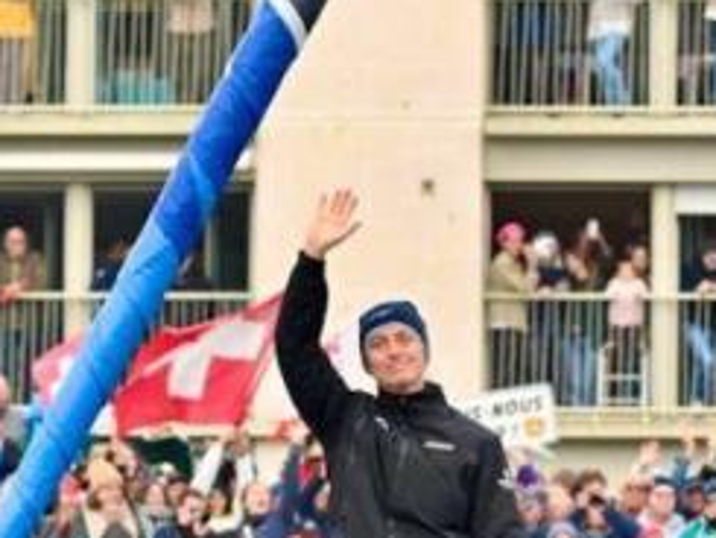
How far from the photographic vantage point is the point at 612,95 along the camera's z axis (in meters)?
35.1

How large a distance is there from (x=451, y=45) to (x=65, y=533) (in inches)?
494

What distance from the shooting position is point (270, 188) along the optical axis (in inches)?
1365

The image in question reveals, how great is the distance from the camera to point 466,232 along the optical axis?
34525mm

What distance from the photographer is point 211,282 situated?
116ft

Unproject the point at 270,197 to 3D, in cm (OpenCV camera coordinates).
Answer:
(-71, -58, 3469)

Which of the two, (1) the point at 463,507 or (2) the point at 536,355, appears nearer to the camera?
(1) the point at 463,507

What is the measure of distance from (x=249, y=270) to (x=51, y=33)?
2685 millimetres

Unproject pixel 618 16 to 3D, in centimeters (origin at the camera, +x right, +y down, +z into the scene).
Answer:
(213, -206, 3502)

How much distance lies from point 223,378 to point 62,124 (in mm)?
10248

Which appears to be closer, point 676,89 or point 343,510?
point 343,510

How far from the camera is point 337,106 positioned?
114ft

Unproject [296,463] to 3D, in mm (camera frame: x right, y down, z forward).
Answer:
(-338, 1072, 23521)

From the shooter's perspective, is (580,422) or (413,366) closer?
(413,366)

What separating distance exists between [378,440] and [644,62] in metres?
24.7

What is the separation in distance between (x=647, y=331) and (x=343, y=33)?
3.45m

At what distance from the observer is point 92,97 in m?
35.4

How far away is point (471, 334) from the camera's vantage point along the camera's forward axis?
34496 millimetres

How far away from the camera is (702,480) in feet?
83.7

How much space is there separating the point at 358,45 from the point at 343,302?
2.09 m

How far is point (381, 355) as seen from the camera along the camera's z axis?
10744mm
